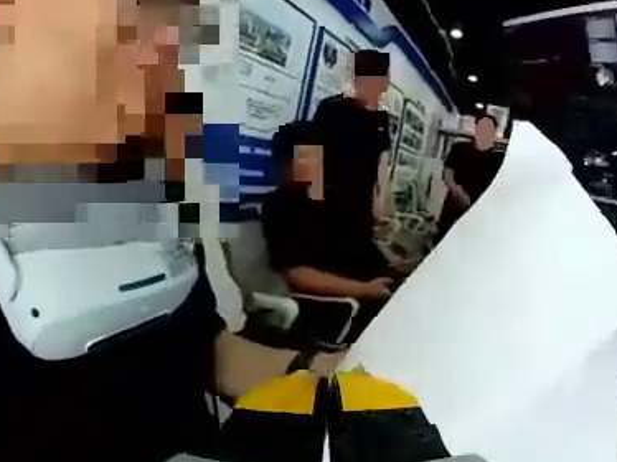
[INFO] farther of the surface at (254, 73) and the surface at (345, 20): The surface at (345, 20)
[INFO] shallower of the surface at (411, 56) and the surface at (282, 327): The surface at (282, 327)
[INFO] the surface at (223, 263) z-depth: 97cm
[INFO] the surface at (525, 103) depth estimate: 74cm
